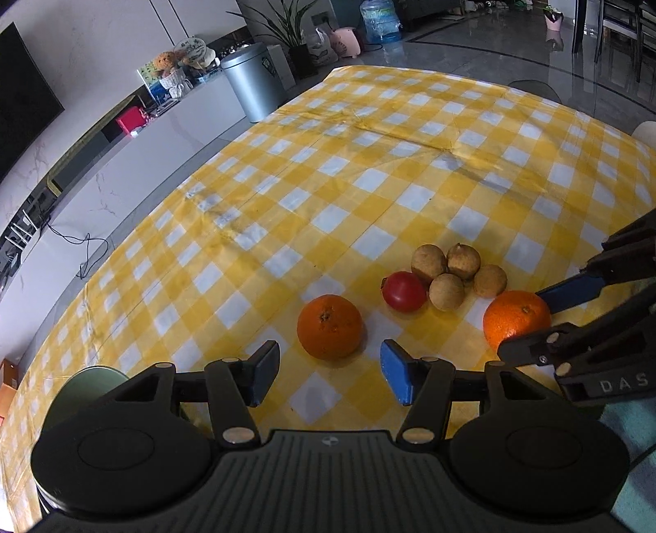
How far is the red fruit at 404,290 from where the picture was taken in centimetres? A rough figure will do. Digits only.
21
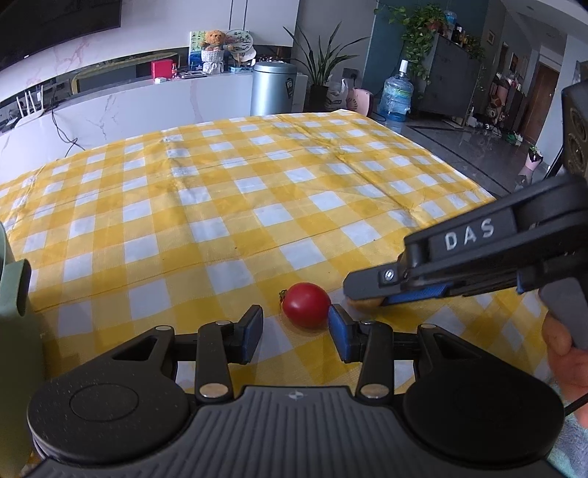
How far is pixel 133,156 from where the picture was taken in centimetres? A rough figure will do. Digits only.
32
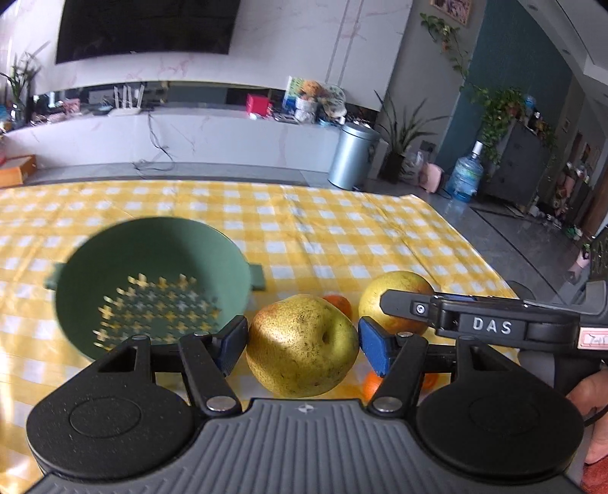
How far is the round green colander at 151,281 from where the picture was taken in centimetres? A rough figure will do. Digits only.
32
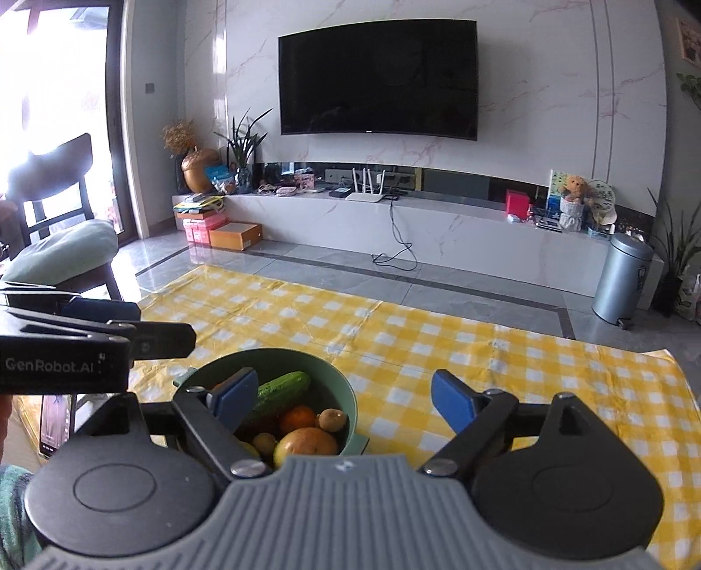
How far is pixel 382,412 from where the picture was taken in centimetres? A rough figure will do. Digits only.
40
